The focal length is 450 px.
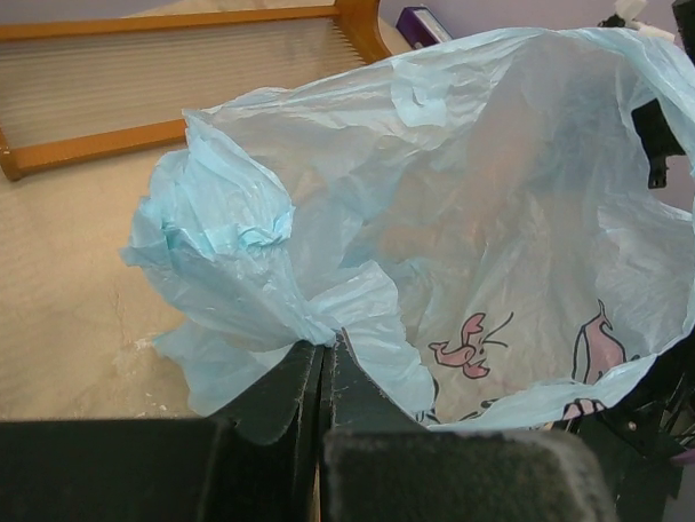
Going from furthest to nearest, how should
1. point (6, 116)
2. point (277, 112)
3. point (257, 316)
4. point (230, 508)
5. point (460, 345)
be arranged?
point (6, 116)
point (460, 345)
point (277, 112)
point (257, 316)
point (230, 508)

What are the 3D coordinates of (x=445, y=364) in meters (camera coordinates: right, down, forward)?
(0.078, 0.083, 0.357)

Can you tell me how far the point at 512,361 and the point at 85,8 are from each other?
0.597 meters

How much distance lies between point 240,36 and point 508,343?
52.8cm

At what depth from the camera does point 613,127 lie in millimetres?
275

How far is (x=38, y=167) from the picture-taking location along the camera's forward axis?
405 mm

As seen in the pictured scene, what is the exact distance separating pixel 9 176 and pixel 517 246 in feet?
1.444

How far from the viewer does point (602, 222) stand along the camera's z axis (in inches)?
11.99

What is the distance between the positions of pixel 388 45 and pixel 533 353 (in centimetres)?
57.1

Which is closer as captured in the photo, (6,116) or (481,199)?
(481,199)

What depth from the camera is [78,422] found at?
34 mm

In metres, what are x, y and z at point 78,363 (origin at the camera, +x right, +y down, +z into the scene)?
(-0.214, 0.081, 0.353)

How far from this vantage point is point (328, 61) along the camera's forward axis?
642mm

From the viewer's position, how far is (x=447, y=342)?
35.8 centimetres

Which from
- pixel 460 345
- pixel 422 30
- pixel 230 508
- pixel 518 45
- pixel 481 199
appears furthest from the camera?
pixel 422 30

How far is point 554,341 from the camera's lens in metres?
0.326

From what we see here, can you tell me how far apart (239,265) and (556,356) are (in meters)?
0.275

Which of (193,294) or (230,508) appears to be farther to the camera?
(193,294)

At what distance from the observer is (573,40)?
250 millimetres

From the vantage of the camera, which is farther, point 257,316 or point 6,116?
point 6,116

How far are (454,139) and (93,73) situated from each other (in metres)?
0.451

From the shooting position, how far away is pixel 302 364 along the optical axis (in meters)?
0.104

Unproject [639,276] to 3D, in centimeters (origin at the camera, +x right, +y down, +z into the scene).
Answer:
(19.2, 1.0, 28.9)
